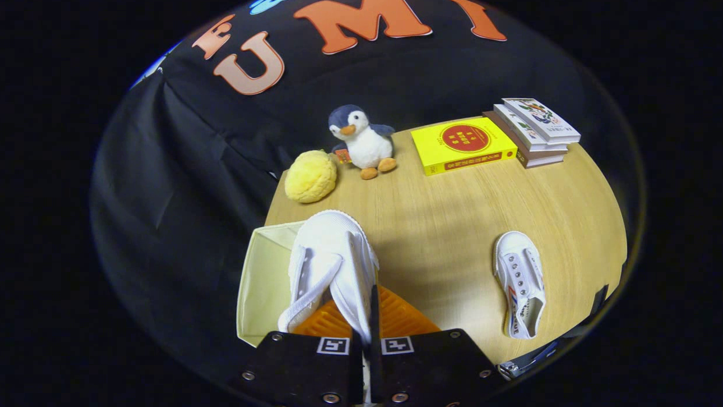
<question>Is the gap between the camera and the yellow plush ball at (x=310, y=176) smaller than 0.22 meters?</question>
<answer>no</answer>
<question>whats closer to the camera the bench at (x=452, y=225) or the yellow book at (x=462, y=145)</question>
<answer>bench</answer>
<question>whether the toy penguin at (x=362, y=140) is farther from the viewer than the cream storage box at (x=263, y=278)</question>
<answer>yes</answer>
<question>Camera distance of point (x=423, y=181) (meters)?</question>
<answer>0.441</answer>
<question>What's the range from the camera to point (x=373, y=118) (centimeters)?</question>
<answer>63.0</answer>
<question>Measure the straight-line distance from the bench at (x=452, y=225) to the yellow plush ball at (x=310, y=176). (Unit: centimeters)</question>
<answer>35.8</answer>
